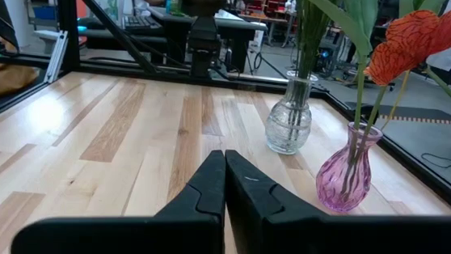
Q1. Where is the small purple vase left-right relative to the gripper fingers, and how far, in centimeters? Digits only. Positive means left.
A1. -16

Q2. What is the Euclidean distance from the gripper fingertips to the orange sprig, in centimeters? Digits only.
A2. 22

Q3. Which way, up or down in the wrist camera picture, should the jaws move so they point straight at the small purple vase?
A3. down

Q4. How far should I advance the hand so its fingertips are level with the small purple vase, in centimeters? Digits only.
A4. 17

